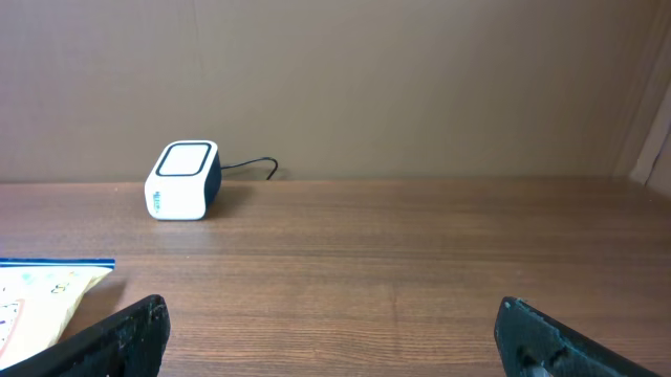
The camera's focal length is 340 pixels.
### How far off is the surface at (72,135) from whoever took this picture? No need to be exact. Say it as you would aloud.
Twenty-four inches

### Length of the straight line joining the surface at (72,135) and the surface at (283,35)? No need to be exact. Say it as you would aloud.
Seventeen inches

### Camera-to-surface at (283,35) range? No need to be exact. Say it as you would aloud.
Twenty-one inches

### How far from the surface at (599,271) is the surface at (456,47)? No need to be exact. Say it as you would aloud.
Fifteen inches

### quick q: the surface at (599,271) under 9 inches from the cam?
No

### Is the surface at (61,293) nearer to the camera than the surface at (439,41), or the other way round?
The surface at (61,293)

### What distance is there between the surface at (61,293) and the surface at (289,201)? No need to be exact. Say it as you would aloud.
Twelve inches

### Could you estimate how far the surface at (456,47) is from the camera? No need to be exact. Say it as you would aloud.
Twenty-one inches

